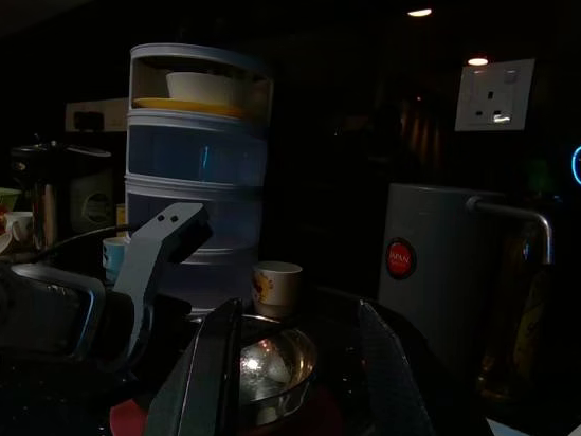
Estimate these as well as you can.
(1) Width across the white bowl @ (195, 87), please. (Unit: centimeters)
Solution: Around 4.0 cm.
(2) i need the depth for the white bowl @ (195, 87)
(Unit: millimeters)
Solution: Around 611 mm.
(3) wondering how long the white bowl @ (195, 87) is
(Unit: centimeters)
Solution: Around 10.4 cm.
